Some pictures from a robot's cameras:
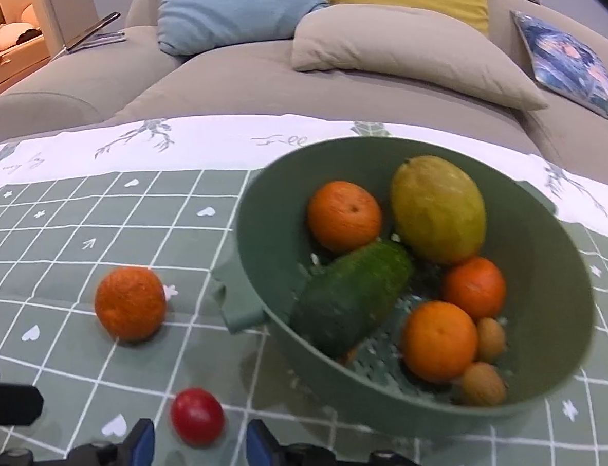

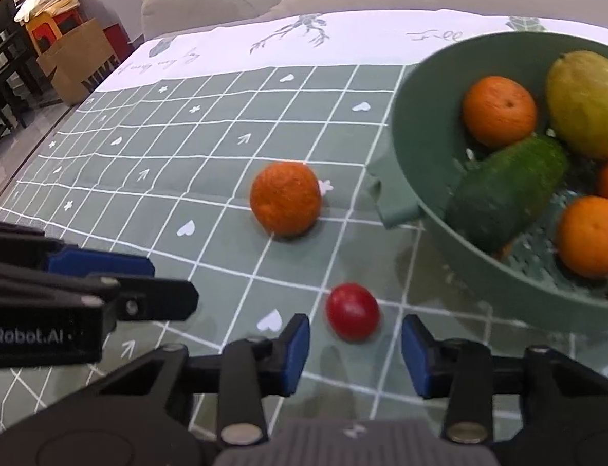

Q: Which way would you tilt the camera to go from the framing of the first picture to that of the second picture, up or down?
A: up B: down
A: B: down
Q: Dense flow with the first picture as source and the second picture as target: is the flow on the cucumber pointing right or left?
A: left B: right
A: B: right
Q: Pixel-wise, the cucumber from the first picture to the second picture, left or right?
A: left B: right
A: B: right
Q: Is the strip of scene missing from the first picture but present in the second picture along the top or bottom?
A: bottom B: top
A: A: bottom
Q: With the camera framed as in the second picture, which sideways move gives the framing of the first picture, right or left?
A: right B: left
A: A: right
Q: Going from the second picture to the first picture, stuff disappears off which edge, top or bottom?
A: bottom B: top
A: A: bottom
